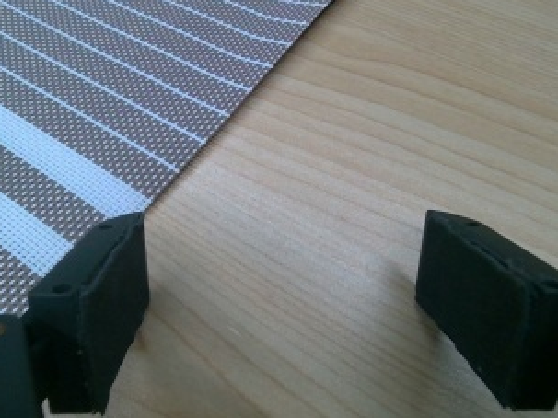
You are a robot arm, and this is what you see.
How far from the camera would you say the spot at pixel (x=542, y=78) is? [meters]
0.160 meters
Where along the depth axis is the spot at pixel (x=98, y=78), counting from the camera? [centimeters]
14.4 centimeters
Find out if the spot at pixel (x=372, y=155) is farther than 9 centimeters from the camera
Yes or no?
yes
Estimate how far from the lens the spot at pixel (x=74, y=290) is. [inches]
2.4 inches
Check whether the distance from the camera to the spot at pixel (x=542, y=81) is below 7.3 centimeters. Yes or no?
no
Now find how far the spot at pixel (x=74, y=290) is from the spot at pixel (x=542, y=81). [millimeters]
175 millimeters
